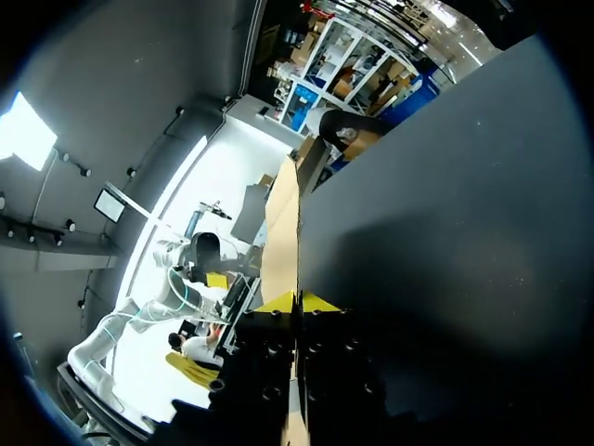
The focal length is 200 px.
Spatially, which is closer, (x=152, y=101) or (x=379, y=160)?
(x=379, y=160)

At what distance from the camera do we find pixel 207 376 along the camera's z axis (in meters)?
1.395

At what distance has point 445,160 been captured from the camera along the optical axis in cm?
17.1

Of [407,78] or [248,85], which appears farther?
[248,85]

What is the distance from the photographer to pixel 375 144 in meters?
0.406

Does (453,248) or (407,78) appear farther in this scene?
(407,78)

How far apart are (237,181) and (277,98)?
1860mm

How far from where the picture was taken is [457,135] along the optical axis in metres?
0.159

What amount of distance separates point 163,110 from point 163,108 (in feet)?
0.122

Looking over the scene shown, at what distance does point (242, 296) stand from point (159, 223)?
2.872 feet

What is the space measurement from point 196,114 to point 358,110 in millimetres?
3094

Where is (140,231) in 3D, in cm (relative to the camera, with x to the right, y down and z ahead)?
(-281.9, 15.2, 263.4)

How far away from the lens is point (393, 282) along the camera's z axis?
171mm

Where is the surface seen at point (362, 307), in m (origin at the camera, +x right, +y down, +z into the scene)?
(0.069, 0.092, 0.193)

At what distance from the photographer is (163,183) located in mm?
2840

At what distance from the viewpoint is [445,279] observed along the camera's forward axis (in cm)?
11.7

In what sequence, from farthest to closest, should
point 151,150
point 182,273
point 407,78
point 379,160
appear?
point 151,150, point 407,78, point 182,273, point 379,160

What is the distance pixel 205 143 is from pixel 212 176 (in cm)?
65.7

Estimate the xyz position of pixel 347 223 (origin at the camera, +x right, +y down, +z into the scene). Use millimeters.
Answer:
(86, 0, 343)

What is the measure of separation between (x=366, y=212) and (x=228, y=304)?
4.671 feet

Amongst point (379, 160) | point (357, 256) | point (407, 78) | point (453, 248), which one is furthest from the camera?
point (407, 78)

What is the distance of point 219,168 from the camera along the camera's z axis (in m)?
3.368

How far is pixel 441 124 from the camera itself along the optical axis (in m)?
0.195
